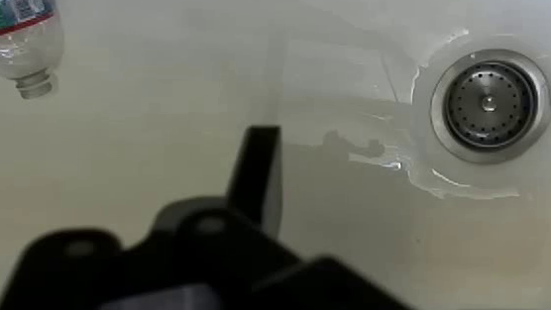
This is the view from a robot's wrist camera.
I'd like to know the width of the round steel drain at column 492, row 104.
Approximately 10.9 cm

